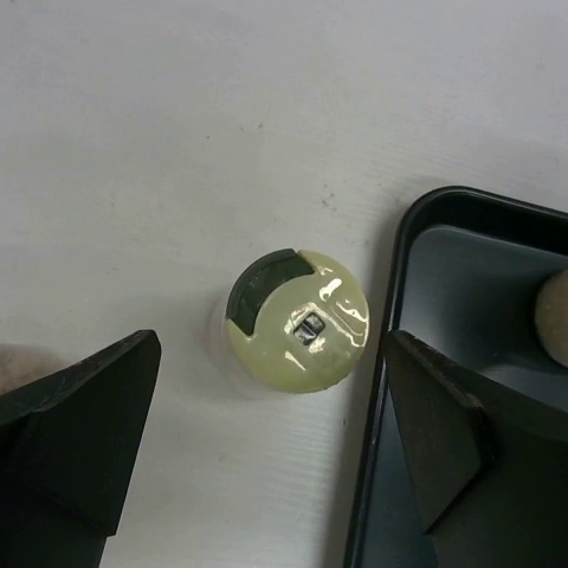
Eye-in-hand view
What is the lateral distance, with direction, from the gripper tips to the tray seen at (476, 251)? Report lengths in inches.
Close to 4.7 inches right.
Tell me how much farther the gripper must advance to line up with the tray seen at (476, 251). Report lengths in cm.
11.2 centimetres forward.
